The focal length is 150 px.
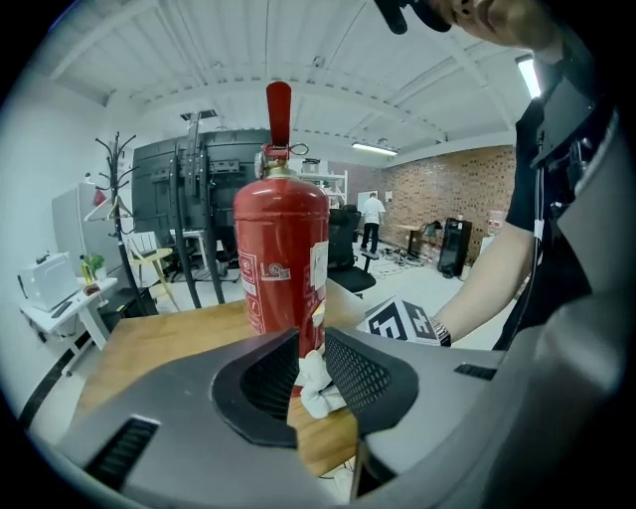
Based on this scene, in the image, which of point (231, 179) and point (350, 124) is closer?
point (231, 179)

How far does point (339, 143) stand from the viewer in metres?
3.269

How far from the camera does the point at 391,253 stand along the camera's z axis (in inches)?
127.16

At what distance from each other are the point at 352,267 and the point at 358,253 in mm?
1932

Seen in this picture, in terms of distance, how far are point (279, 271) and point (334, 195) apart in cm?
363.8

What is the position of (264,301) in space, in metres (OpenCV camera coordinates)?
(-0.057, 0.063, 0.169)

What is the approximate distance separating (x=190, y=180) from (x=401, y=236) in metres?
4.402

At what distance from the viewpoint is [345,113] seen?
86.45 inches

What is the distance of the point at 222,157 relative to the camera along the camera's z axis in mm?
831

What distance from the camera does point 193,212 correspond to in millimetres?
826

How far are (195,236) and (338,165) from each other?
418.1 cm

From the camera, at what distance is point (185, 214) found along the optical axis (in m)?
0.819

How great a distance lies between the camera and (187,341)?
330 millimetres

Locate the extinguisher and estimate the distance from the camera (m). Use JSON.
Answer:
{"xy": [282, 249], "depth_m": 0.153}

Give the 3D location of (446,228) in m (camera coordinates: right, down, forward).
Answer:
(2.514, -0.389, 2.248)

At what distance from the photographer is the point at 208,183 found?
771 mm

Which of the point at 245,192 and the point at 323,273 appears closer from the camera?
the point at 245,192

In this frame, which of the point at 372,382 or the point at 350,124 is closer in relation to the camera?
the point at 372,382
